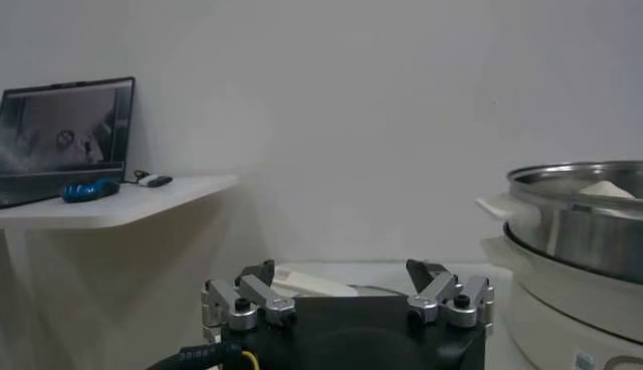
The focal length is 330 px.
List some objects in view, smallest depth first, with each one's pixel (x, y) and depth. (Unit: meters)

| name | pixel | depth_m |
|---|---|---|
| white electric cooker | [560, 316] | 0.331 |
| metal steamer pot | [544, 211] | 0.334 |
| white plastic object | [503, 207] | 0.371 |
| white plastic object | [603, 188] | 0.416 |
| white plastic object | [284, 279] | 0.470 |
| blue computer mouse | [102, 187] | 0.507 |
| black laptop | [53, 137] | 0.766 |

